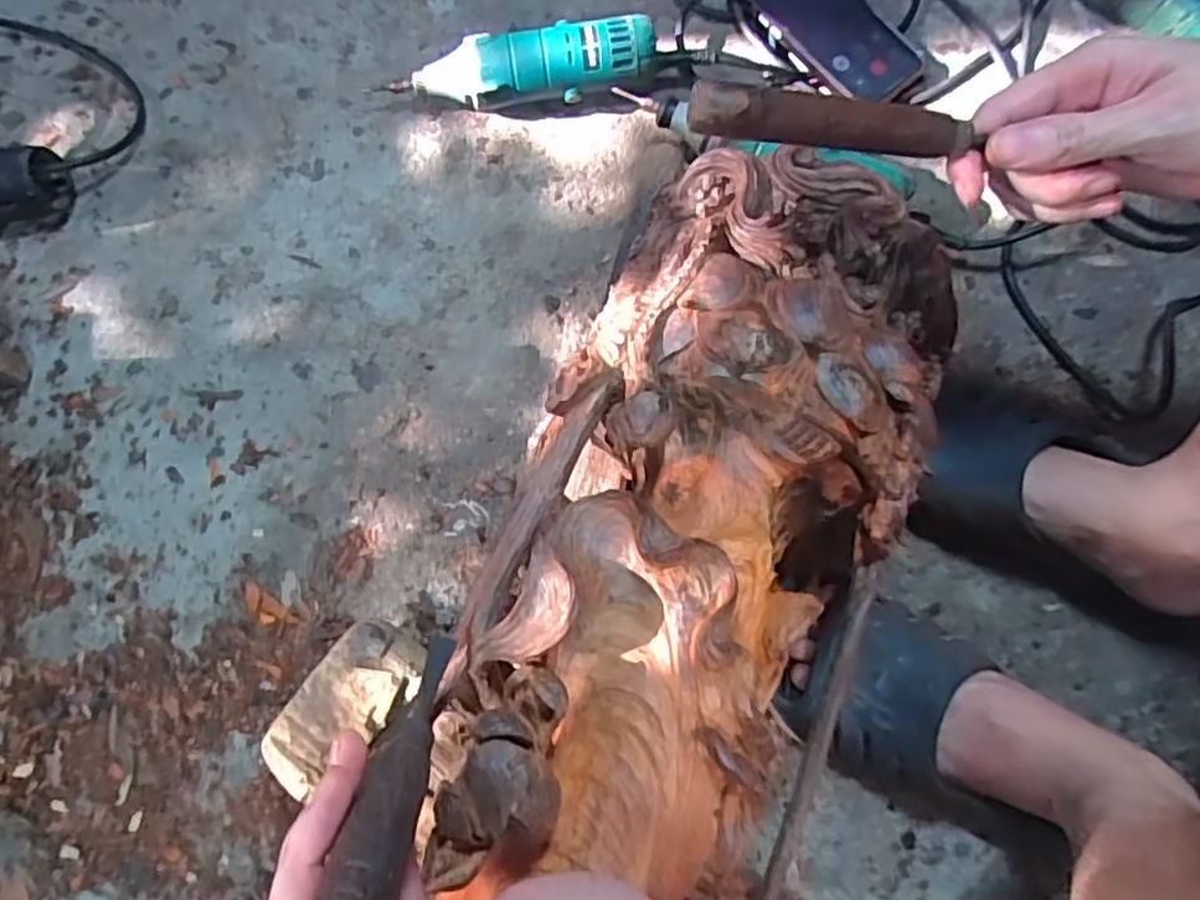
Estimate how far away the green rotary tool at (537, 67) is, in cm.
58.2
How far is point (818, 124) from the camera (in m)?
0.290
